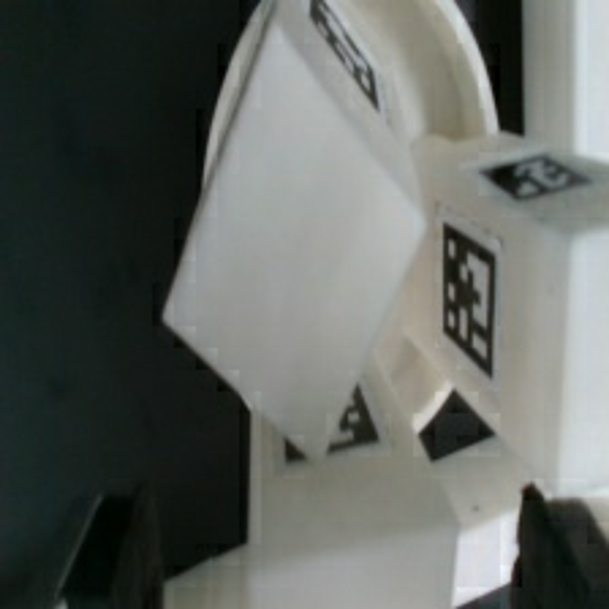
What depth does the camera see the spot at (58,333) at (millimeters)? about 168 mm
Find the distance between the spot at (58,333) and the spot at (517,444). Give it in millimeters. about 162 mm
Can you tell how far the spot at (314,428) is from the camera (millimeters)? about 85 mm
How far from the camera would you say the spot at (88,66) is (millimeters)? about 151 mm
